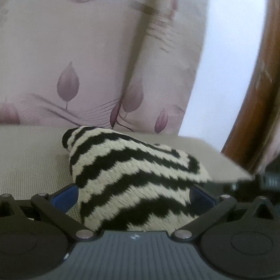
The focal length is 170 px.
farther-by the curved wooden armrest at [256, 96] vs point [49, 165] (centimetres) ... 54.0
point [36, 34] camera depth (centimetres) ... 24.9
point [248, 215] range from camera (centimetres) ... 6.7
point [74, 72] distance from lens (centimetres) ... 34.3
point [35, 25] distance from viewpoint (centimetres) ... 23.5
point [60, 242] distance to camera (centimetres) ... 5.0
